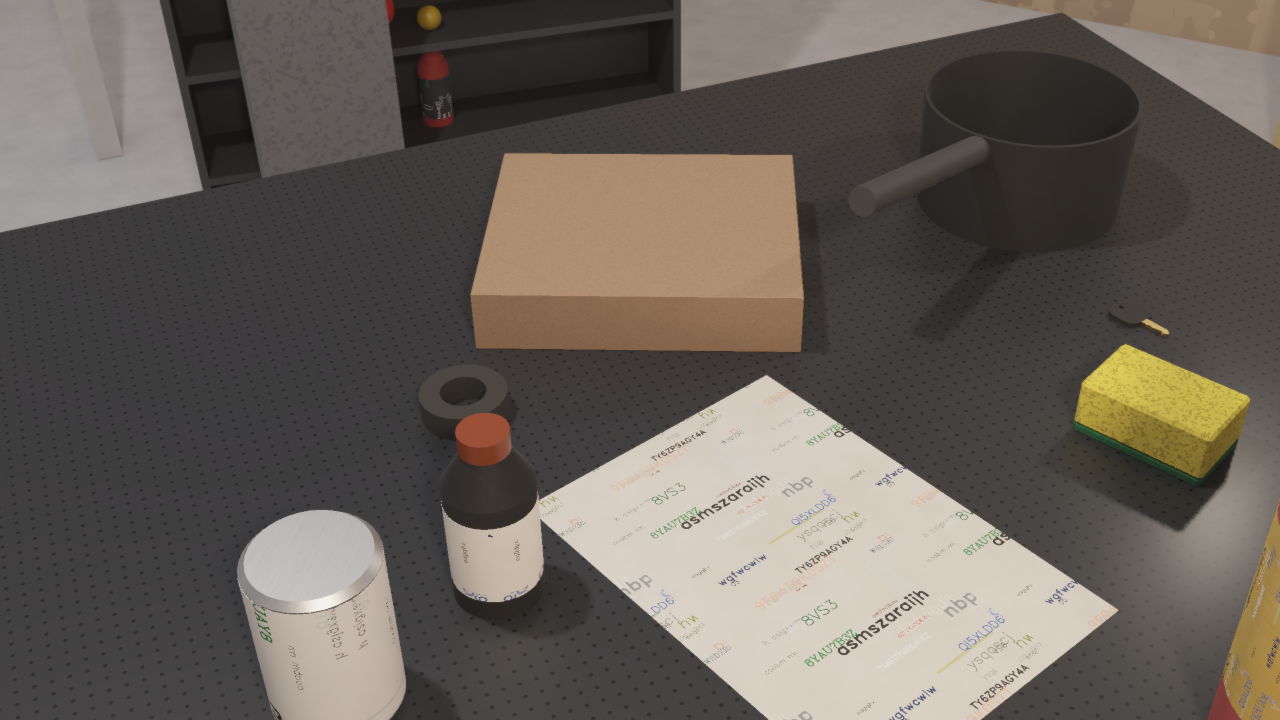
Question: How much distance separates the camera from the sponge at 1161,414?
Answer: Somewhere near 93.4 cm.

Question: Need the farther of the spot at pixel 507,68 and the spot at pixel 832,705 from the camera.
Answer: That's the spot at pixel 507,68.

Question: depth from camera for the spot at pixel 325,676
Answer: The camera is 74.9 cm from the spot at pixel 325,676.

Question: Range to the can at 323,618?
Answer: Roughly 72.6 cm.

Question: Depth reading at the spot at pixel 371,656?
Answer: 75.9 cm.

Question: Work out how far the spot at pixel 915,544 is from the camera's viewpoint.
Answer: Depth: 90.1 cm.

